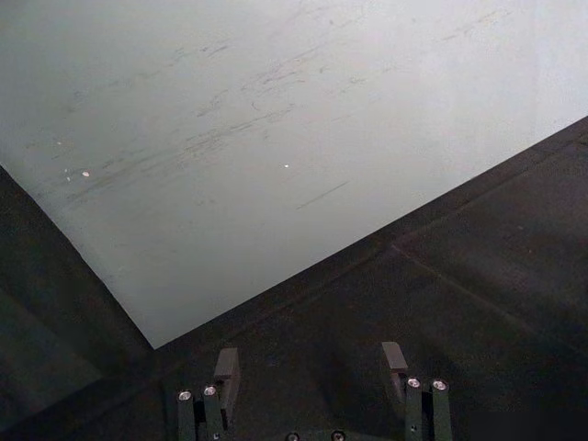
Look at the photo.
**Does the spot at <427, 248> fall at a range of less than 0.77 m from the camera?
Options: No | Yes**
Yes

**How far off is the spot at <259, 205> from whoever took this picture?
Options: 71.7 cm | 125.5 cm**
71.7 cm

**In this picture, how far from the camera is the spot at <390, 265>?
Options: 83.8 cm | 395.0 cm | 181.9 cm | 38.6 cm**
38.6 cm

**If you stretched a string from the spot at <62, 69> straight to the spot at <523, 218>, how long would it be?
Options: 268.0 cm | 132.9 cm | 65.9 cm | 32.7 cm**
65.9 cm

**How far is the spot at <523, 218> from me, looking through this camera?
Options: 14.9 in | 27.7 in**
14.9 in

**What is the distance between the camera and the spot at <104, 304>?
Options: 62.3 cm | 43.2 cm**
62.3 cm

